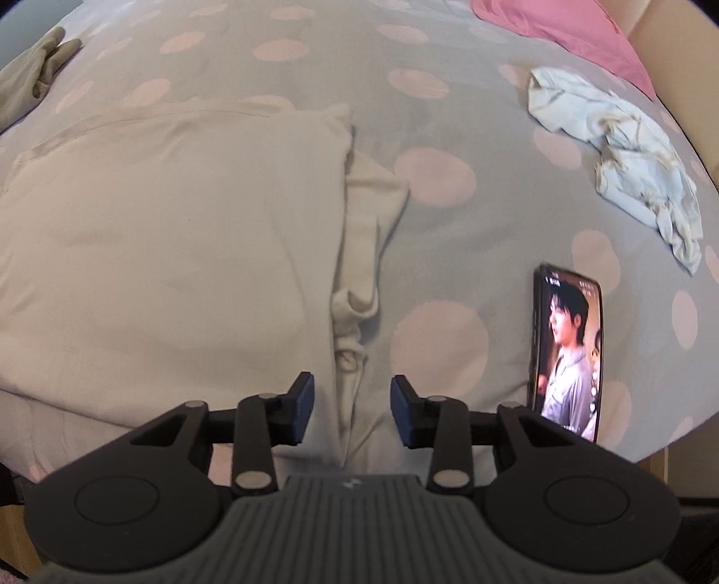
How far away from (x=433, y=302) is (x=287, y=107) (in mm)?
236

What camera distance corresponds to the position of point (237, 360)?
0.682 feet

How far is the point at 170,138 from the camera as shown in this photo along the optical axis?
26.8 centimetres

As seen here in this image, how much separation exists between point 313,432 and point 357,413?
0.031 m

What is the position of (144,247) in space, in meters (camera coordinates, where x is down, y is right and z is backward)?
(-0.044, -0.168, -0.228)

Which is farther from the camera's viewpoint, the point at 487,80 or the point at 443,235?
the point at 487,80

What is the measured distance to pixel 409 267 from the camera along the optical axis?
0.241 metres

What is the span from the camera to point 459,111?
0.314 meters

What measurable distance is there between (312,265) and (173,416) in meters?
0.166

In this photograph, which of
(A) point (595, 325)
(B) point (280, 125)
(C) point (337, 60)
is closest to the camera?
(A) point (595, 325)

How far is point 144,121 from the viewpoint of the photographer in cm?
27.7

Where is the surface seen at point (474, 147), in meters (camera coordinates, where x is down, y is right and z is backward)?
(-0.154, 0.119, -0.294)

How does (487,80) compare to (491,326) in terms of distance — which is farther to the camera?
(487,80)

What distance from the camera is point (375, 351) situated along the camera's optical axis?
0.217 metres

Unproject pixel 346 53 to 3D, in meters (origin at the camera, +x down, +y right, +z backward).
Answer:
(-0.314, -0.010, -0.339)

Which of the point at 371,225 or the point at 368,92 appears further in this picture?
the point at 368,92

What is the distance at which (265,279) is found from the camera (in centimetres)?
22.7

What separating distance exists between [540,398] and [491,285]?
3.72 inches

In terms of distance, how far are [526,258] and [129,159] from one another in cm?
38.3

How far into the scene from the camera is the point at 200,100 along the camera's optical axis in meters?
0.289

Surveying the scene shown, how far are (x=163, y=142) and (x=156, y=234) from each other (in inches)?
4.45

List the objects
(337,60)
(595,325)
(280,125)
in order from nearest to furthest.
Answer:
(595,325), (280,125), (337,60)

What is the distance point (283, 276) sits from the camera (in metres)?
0.228
